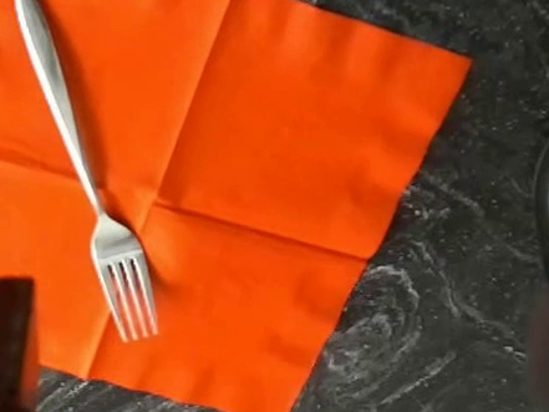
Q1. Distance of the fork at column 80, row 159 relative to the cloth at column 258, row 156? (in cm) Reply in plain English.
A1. Taking depth into account, the cloth at column 258, row 156 and the fork at column 80, row 159 are 9.2 cm apart.

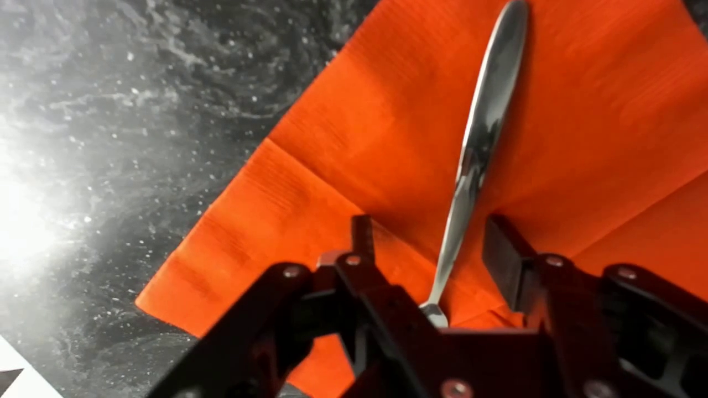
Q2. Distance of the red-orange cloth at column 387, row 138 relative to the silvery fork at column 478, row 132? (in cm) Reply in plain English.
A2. Taking depth into account, the silvery fork at column 478, row 132 and the red-orange cloth at column 387, row 138 are 3.2 cm apart.

